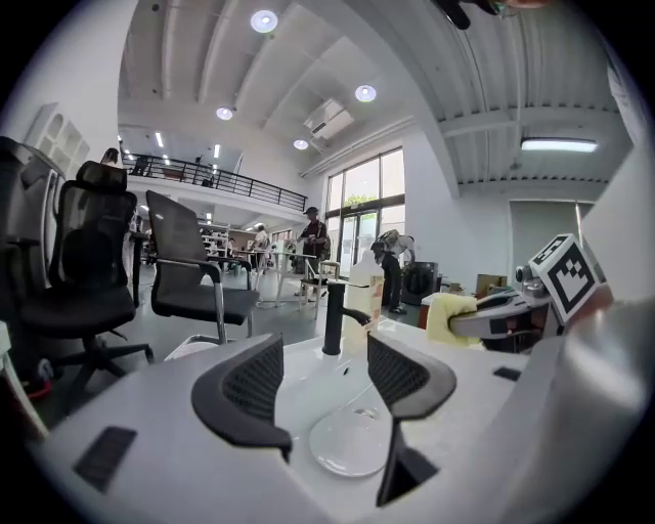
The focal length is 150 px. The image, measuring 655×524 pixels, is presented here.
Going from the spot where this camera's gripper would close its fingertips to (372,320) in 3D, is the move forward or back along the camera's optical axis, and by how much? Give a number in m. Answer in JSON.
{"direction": "forward", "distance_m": 0.299}

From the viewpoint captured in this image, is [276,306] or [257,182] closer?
[276,306]

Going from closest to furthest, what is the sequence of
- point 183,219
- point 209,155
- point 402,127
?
1. point 183,219
2. point 402,127
3. point 209,155

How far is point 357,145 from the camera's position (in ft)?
14.587

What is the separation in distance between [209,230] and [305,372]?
610.1 centimetres

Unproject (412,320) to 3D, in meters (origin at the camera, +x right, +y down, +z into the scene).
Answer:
(1.227, 0.875, 1.901)

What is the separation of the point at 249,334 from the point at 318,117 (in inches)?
220.29

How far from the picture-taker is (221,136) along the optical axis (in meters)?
4.010

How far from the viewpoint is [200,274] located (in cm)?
86.8

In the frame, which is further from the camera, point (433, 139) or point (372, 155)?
point (372, 155)

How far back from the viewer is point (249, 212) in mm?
5588

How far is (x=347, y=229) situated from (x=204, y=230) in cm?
512.3

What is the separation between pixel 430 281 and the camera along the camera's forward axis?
8.133 feet

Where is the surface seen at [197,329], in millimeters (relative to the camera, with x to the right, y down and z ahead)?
(-1133, 629, 1068)

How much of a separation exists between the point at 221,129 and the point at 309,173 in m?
3.945

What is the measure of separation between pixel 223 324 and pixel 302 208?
6.850 meters

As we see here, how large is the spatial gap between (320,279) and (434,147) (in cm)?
233.8

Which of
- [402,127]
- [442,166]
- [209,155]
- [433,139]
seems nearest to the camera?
[433,139]

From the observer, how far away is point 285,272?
212.8 centimetres

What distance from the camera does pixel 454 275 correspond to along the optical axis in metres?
2.696

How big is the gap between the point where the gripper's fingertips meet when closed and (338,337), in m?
0.273

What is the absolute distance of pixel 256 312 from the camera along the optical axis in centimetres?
172.3

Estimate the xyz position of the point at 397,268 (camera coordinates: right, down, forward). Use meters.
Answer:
(1.129, 0.162, 2.269)

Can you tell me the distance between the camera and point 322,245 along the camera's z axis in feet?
8.284

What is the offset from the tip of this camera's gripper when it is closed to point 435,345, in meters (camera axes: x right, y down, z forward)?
(0.333, 0.217, 0.271)

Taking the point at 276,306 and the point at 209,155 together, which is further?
the point at 209,155

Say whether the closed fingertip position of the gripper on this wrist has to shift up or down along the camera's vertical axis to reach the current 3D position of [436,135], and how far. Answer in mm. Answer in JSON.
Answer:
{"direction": "up", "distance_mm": 1565}
